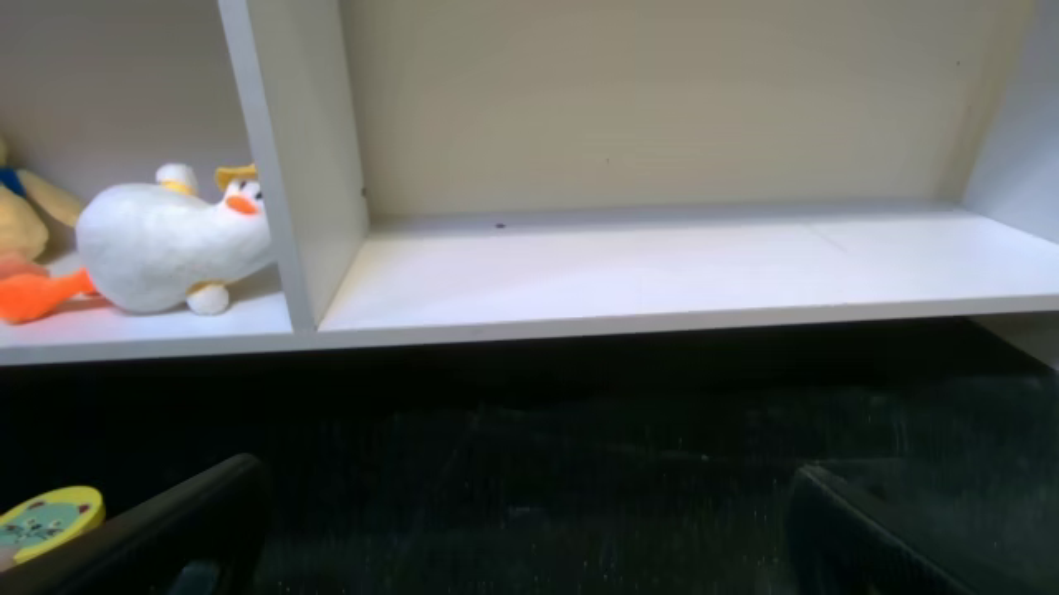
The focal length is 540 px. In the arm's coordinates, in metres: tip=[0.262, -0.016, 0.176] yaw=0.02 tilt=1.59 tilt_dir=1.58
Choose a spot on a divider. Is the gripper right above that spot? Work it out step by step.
Divider: at (292, 166)
Where the gripper would land: below the picture
Offset right in the picture ≈ -0.125 m
Offset up in the picture ≈ 0.207 m
Picture right, in the arm's axes = (cos(yaw), sin(yaw)) = (cos(0.02), sin(0.02)) = (1.000, 0.020)
Picture up, in the arm's axes = (-sin(yaw), cos(yaw)) = (-0.020, 1.000)
Move = offset right * picture right + offset up * picture up = -0.125 * (1.000, 0.020) + 0.207 * (-0.020, 1.000) = (-0.129, 0.204) m
Goal = tip + move = (0.262, -0.016) + (-0.129, 0.204) = (0.133, 0.188) m
Distance to move = sqrt((-0.129)^2 + 0.204^2) = 0.241 m
Lined up (within 0.02 m)? 0.241 >= 0.02, so no
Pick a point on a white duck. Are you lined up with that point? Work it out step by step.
White duck: at (166, 248)
Where the gripper would land: below the picture
Offset right in the picture ≈ -0.206 m
Offset up in the picture ≈ 0.204 m
Picture right, in the arm's axes = (cos(yaw), sin(yaw)) = (cos(0.02), sin(0.02)) = (1.000, 0.020)
Picture up, in the arm's axes = (-sin(yaw), cos(yaw)) = (-0.020, 1.000)
Move = offset right * picture right + offset up * picture up = -0.206 * (1.000, 0.020) + 0.204 * (-0.020, 1.000) = (-0.210, 0.200) m
Goal = tip + move = (0.262, -0.016) + (-0.210, 0.200) = (0.052, 0.184) m
Distance to move = sqrt((-0.210)^2 + 0.200^2) = 0.290 m
Lined up (within 0.02 m)? 0.290 >= 0.02, so no
